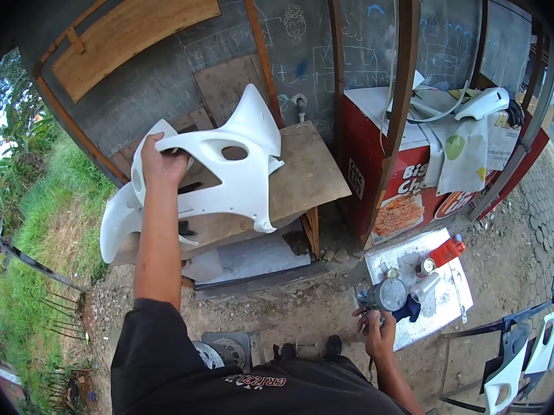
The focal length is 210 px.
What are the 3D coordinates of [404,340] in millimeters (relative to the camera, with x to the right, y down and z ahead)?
(530, 547, 631)

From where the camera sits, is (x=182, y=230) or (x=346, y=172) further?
(x=346, y=172)

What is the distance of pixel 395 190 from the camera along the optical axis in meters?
0.858

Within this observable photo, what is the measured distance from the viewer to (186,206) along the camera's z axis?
0.466 m

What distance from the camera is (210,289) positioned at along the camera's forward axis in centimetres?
158.0

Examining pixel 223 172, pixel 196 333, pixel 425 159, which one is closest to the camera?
pixel 223 172

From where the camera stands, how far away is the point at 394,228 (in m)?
1.188

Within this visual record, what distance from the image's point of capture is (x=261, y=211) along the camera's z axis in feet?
1.891

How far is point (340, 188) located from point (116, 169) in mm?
1160

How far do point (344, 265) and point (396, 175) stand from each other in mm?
938

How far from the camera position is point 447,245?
0.669 m

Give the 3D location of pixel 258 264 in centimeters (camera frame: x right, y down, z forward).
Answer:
(-13.7, 41.0, 149.2)

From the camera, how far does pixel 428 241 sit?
2.730 ft

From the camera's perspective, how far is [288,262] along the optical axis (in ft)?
4.743

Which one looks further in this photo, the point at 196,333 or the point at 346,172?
the point at 196,333

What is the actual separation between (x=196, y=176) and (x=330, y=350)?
4.580 ft

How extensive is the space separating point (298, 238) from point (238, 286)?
0.584 m

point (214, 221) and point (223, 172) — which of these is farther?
point (214, 221)

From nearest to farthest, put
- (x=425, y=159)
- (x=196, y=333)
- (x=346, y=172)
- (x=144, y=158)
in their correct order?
(x=144, y=158) → (x=425, y=159) → (x=346, y=172) → (x=196, y=333)

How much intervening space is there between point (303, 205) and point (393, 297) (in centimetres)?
49.6

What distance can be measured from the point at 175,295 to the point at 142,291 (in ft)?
0.233

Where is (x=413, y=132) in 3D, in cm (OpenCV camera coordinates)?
(55.7, -31.7, 70.3)

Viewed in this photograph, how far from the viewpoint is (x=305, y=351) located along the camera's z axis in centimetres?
124.8
